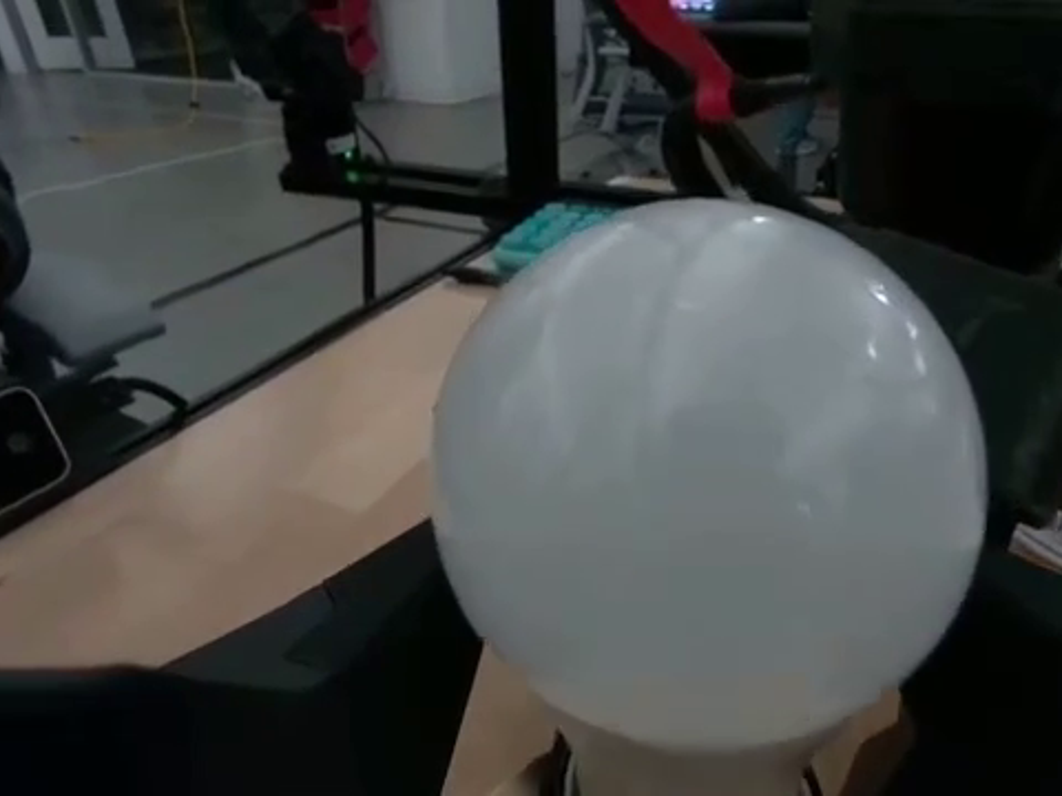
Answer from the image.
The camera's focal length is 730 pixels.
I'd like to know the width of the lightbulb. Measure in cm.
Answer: About 4.7 cm
